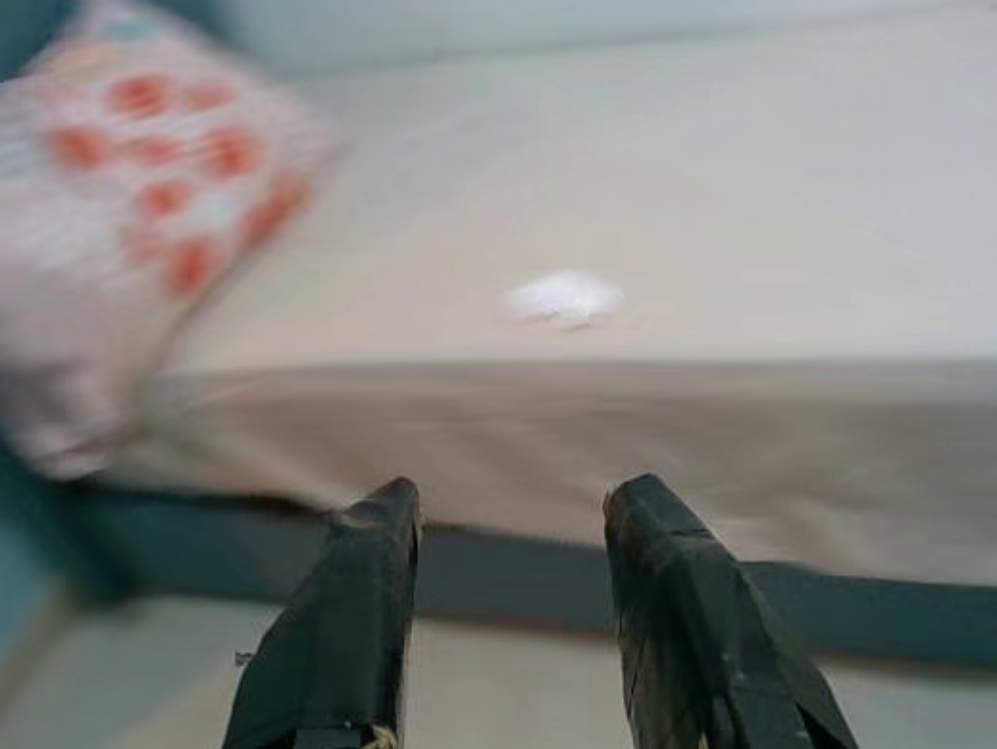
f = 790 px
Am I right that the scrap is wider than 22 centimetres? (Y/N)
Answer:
N
